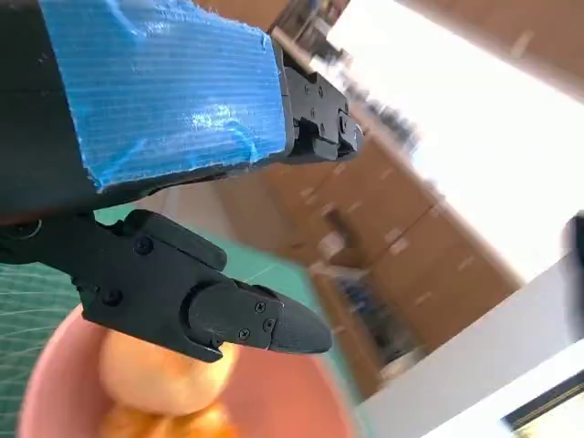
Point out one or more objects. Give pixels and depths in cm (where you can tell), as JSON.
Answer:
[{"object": "bowl", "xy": [292, 392], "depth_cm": 27.4}, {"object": "bun", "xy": [155, 380]}]

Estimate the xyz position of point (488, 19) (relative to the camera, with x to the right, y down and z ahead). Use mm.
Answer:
(1041, -1062, 1865)

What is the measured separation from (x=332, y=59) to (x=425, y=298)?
2014mm

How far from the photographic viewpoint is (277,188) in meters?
2.573

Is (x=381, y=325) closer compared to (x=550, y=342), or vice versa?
(x=550, y=342)

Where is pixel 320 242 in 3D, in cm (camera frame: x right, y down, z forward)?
(16.7, 11.7, 200.7)

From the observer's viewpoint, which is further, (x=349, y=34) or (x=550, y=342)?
(x=349, y=34)

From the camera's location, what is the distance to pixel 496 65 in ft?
6.102

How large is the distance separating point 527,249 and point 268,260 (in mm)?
1556

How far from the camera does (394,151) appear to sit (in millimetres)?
1989

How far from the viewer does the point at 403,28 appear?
2365 millimetres

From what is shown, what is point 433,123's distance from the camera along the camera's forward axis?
2.064 metres

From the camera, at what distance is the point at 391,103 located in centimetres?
231.8

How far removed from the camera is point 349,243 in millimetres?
1968

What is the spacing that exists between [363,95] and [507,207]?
127.1 centimetres

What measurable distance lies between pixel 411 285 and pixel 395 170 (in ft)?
2.051

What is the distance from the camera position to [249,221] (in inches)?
81.82

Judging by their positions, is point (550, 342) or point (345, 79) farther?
point (345, 79)
